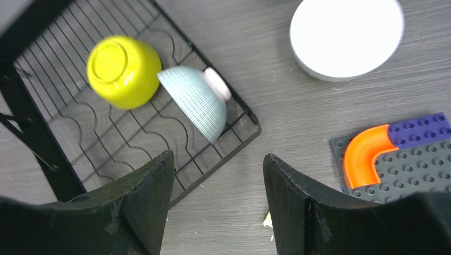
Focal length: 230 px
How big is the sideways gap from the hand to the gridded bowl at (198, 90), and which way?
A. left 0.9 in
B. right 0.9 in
A
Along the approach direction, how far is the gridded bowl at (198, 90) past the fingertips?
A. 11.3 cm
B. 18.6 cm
A
